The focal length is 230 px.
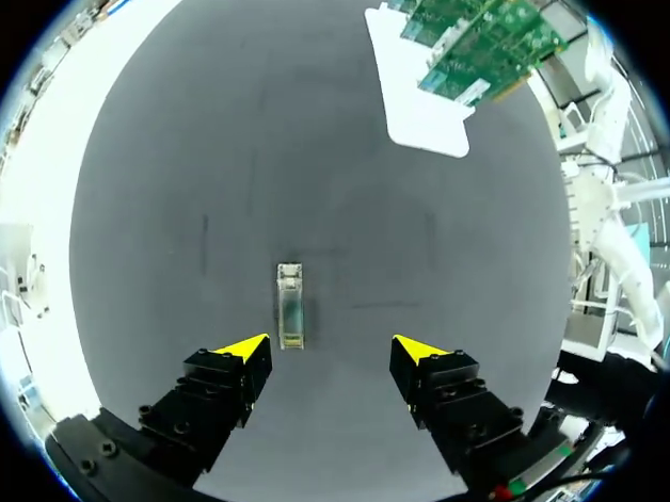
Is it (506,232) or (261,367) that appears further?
(506,232)

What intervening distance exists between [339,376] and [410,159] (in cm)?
17.8

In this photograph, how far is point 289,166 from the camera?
0.482 feet

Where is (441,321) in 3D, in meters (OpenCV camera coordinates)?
(0.087, 0.058, 0.164)

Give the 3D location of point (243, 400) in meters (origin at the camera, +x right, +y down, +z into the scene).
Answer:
(-0.038, 0.061, 0.072)

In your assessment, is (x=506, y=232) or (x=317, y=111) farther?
(x=506, y=232)

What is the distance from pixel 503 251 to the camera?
179 mm

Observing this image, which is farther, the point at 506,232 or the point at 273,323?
the point at 506,232

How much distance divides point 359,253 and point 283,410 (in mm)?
137

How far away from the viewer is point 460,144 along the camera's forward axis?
0.17m

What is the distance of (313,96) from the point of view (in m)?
0.15

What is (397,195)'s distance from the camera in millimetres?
160

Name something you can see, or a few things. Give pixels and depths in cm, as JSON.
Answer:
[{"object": "module", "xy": [290, 305], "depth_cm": 13.9}, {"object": "stand", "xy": [426, 114], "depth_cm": 15.6}]

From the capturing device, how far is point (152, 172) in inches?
5.00

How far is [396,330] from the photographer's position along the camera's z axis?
15.7 centimetres

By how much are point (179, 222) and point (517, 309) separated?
331mm

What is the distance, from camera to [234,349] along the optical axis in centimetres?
9.1

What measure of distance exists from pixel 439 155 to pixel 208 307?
21.9 centimetres
